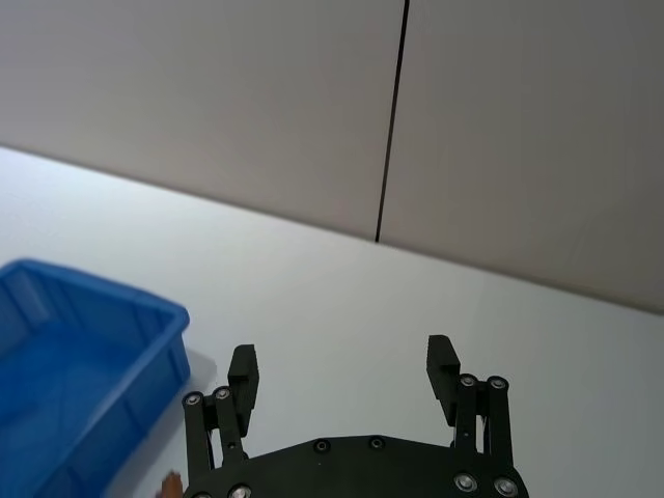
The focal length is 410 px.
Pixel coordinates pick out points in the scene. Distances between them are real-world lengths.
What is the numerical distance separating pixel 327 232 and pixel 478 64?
238 millimetres

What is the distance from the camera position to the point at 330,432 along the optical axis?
31.2 centimetres

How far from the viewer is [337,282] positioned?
17.20 inches

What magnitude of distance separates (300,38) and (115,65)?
0.26 metres

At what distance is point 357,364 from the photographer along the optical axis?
1.182 ft

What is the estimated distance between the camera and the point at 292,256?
1.531 feet

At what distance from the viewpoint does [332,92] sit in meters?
0.43

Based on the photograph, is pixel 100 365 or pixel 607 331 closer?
pixel 100 365

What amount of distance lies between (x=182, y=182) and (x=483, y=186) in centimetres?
39.7

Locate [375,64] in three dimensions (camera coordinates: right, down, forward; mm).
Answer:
(44, -181, 398)

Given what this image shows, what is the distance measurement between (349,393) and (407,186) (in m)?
0.24

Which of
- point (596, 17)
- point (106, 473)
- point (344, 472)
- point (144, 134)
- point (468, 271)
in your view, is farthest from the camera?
point (144, 134)

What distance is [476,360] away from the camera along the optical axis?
35.8cm

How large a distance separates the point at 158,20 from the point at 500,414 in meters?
0.51

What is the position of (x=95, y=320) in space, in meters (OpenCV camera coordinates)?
(-0.204, 0.061, 0.353)

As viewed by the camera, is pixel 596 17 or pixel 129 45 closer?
pixel 596 17

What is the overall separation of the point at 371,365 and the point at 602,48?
1.050 ft

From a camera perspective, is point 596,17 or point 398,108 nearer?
point 596,17

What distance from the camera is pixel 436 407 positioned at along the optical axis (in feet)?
1.07

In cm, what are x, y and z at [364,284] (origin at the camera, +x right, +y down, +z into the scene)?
(3.7, 3.7, 43.3)

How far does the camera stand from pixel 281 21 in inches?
15.97

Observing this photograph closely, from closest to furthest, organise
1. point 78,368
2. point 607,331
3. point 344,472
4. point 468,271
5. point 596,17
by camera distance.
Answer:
point 344,472 → point 596,17 → point 78,368 → point 607,331 → point 468,271

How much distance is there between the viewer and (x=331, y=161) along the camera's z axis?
0.48 metres
